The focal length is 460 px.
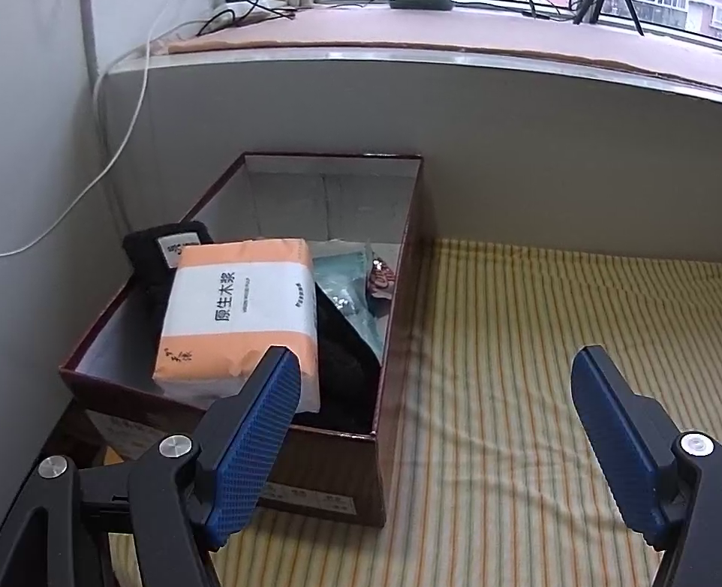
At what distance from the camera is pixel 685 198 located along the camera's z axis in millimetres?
381

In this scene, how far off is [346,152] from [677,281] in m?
0.37

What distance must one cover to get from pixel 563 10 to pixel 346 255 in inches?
34.23

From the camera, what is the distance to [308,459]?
0.702ft

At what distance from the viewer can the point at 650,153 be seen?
364mm

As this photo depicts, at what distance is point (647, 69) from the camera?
0.37 metres

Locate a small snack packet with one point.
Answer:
[382, 276]

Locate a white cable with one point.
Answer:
(0, 254)

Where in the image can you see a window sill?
(521, 55)

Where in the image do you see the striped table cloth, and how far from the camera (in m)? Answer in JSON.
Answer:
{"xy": [520, 382], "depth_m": 0.332}

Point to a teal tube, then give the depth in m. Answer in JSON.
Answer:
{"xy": [348, 291], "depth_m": 0.375}

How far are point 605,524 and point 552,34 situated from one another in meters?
0.63

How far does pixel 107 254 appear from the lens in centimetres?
52.7

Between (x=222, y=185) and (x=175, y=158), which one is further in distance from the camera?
(x=175, y=158)

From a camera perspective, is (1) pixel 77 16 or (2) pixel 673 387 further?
(1) pixel 77 16

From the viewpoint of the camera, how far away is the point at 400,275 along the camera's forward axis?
283 mm

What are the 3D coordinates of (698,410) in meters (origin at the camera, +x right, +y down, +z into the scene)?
(0.254, 0.101, 0.282)

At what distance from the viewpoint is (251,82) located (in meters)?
0.41

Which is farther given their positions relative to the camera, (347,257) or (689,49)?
(689,49)

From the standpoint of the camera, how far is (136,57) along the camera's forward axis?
0.45 metres

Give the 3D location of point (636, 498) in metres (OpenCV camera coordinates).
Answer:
(0.048, 0.040, 0.068)

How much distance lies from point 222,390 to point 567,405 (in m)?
0.24
